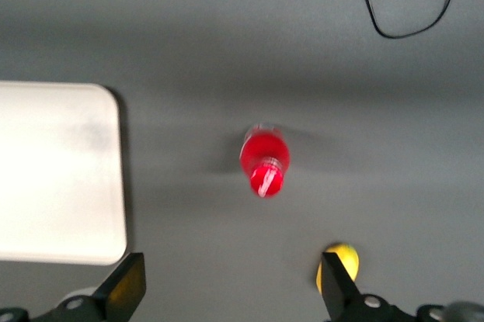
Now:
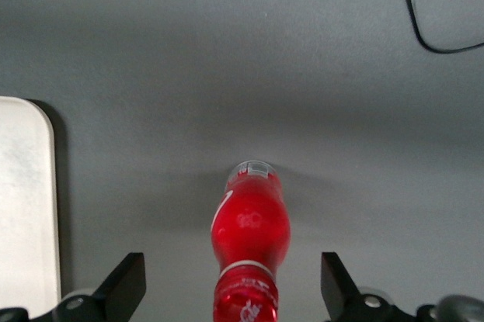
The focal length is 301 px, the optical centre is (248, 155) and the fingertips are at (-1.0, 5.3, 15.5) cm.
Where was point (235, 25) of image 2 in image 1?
[244, 26]
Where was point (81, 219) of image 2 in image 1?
[140, 172]
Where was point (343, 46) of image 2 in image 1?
[323, 36]
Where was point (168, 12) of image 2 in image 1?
[196, 18]
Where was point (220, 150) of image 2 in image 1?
[238, 116]
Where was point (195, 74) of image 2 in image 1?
[217, 62]
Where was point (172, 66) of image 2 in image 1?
[200, 57]
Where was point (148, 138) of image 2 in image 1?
[185, 110]
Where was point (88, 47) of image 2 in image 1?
[140, 46]
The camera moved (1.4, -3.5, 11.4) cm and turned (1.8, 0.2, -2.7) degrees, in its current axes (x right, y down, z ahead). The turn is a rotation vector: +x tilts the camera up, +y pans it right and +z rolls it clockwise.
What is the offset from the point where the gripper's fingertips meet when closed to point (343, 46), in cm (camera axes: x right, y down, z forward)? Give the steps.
Match in image 1: (323, 36)
Lens distortion: small
Corrected for the turn = (323, 36) rotated by (-1.8, -0.2, 2.7) degrees = (326, 50)
Disparity in x = 326 - 343 = -17 px
Pixels from centre = 326 - 248 = 78 px
Depth = (focal length * move right - pixels from centre * move ahead) / disparity = (301 * 1.4 - 78 * 11.4) / (-17) = (421.4 - 889.2) / (-17) = -467.8 / (-17) = 27.5 cm
Right of the camera ≈ 8.8 cm
Down from the camera ≈ -10.1 cm
Offset = (right, down, depth) - fingertips = (8.8, -10.1, 27.5) - (-1.0, 5.3, 15.5) = (9.8, -15.4, 12.0) cm
Would closing now pinch that exact spot? no
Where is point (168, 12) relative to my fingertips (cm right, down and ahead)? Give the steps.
Match in image 1: (196, 18)
Lens distortion: small
Corrected for the turn = (196, 18) rotated by (-1.8, -0.2, 2.7) degrees = (202, 27)
Disparity in x = 202 - 168 = 34 px
Pixels from centre = 202 - 248 = -46 px
Depth = (focal length * move right - pixels from centre * move ahead) / disparity = (301 * 1.4 - (-46) * 11.4) / 34 = (421.4 - (-524.4)) / 34 = 945.8 / 34 = 27.8 cm
Right of the camera ≈ -7.5 cm
Down from the camera ≈ -13.5 cm
Offset = (right, down, depth) - fingertips = (-7.5, -13.5, 27.8) - (-1.0, 5.3, 15.5) = (-6.5, -18.8, 12.3) cm
Would closing now pinch that exact spot? no
